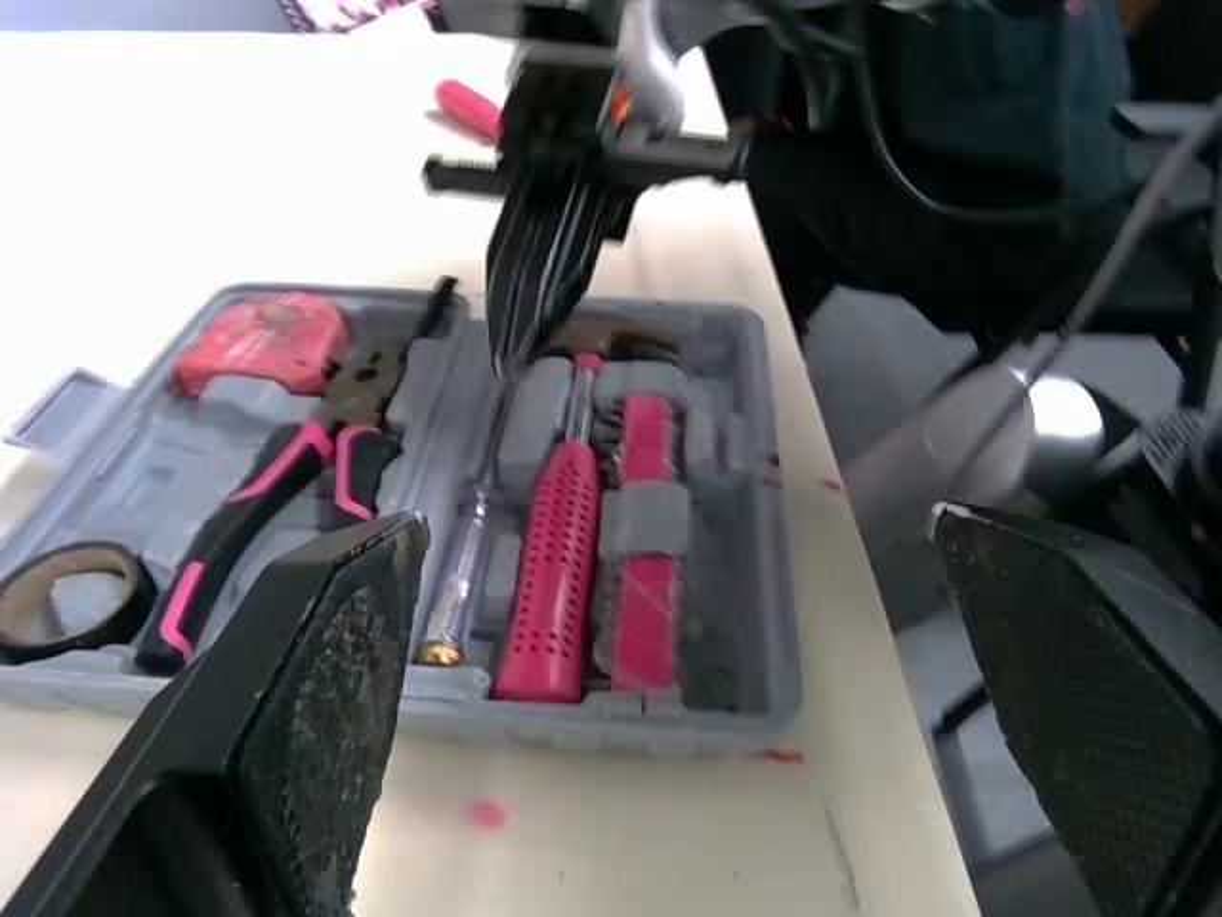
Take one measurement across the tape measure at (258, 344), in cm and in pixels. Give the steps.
Actual size ≈ 6.4 cm
Edge pixels: (189, 345), (349, 343)
Size in pixels = √((349 − 189)² + (345 − 343)²) = 160 px
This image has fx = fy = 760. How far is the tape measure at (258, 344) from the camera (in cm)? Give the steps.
Depth = focal length × actual size / size in pixels = 760 × 6.4 / 160 = 30.4 cm
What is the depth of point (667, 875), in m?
0.179
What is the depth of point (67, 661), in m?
0.207
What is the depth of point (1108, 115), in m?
0.772
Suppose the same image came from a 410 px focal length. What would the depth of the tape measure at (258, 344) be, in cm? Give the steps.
Depth = focal length × actual size / size in pixels = 410 × 6.4 / 160 = 16.4 cm
